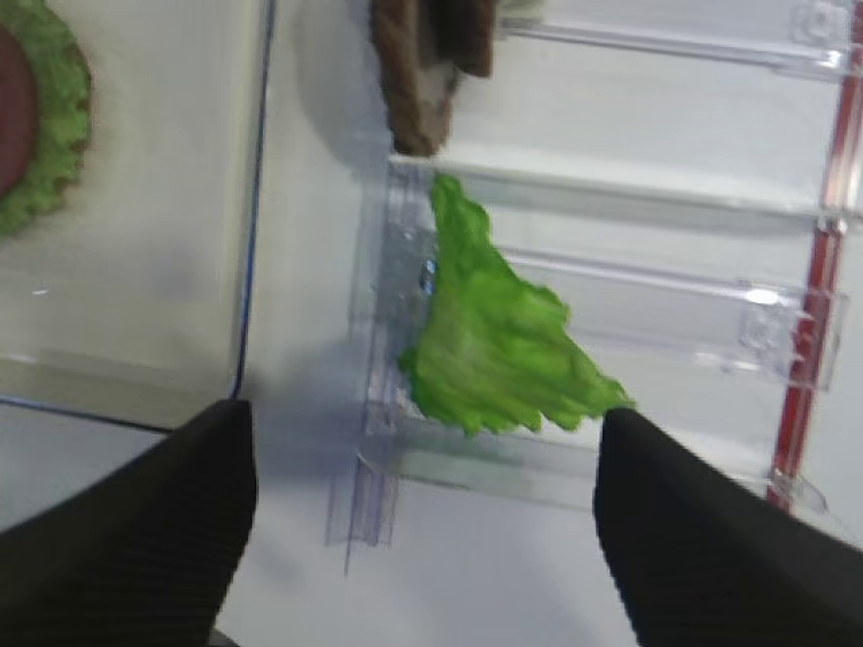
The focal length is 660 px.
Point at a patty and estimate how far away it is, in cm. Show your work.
Position in the image: (19, 95)
Edges: (19, 43), (19, 181)
Apparent size = 181 - 43 = 138 px
True size: about 5.1 cm
Depth = focal length * true size / apparent size = 660 * 5.1 / 138 = 24.4 cm
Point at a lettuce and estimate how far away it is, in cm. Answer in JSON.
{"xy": [495, 364], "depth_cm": 21.1}
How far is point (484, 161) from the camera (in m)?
0.273
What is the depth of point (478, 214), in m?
0.187
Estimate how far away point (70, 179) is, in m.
0.286
